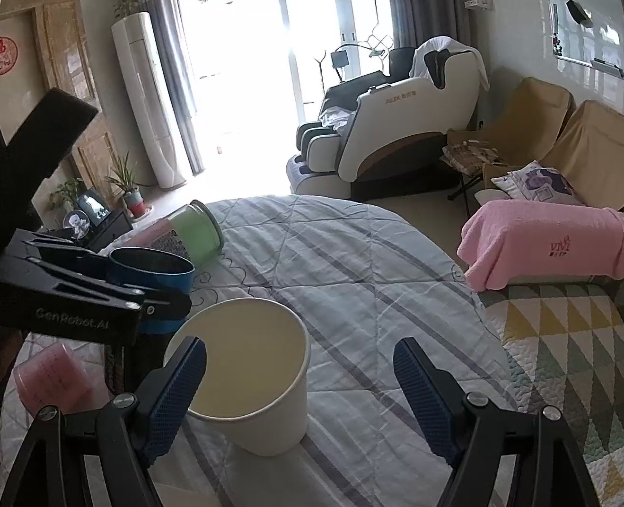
greater camera distance (point (333, 106), point (469, 93))	point (333, 106)
depth offset point (259, 52) relative to point (289, 447) (m)	2.20
depth at point (203, 361) (m)	0.11
